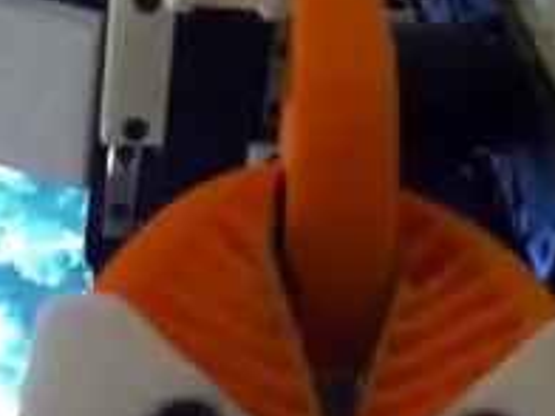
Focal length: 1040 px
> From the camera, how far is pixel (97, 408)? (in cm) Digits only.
11.7
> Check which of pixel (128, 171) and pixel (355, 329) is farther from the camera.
pixel (128, 171)
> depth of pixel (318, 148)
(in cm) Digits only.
14.9
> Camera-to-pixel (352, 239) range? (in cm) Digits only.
14.7
